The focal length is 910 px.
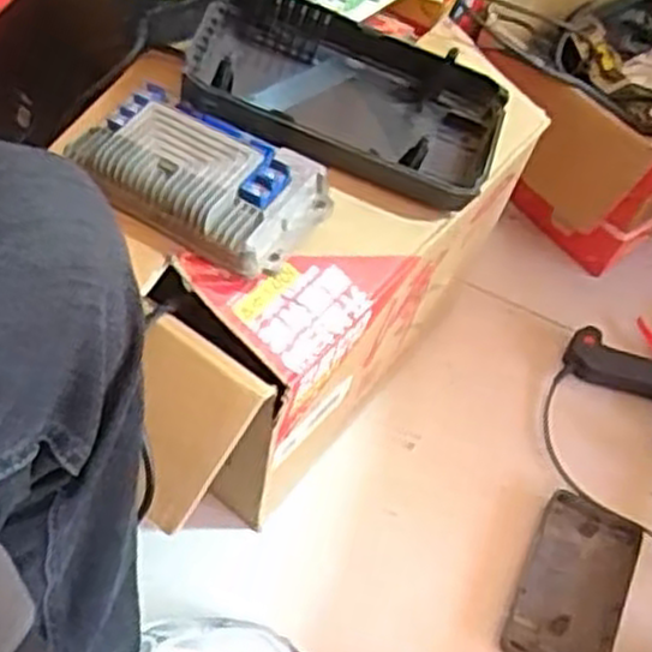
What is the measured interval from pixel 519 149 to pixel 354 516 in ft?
1.161

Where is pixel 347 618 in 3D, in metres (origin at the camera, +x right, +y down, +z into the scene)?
(0.017, 0.243, 0.783)

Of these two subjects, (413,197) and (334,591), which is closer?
(413,197)

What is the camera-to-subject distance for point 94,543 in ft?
1.580

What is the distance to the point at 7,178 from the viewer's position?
34.2 cm

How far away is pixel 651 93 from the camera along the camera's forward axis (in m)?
1.034

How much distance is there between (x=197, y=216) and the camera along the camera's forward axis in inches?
21.95

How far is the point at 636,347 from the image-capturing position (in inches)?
36.70

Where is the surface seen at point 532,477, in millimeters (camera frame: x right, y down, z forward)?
(187, 137, 857)

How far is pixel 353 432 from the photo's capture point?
868 mm

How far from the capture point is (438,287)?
30.95 inches

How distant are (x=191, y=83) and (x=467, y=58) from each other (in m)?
0.209

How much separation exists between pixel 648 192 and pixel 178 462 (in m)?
0.534

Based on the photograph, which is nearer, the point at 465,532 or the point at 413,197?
the point at 413,197

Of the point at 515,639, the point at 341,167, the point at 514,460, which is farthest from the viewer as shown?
the point at 514,460

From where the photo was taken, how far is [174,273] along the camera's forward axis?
57.9 cm

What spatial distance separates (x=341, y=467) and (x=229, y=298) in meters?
0.314

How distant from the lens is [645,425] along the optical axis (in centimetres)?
88.9

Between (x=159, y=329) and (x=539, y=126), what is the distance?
331 mm

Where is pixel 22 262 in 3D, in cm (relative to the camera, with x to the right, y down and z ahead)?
(-11.2, -2.3, 33.0)

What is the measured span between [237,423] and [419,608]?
305 millimetres

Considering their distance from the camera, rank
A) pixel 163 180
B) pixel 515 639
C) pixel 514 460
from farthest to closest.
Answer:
pixel 514 460
pixel 515 639
pixel 163 180
